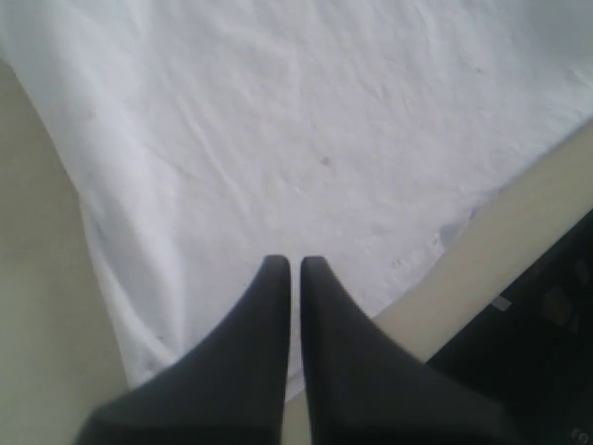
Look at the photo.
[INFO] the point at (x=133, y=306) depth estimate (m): 0.250
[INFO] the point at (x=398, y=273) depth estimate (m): 0.287
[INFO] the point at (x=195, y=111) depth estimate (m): 0.261
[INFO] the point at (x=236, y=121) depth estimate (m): 0.267
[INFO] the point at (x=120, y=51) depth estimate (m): 0.248
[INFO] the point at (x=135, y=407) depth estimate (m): 0.063
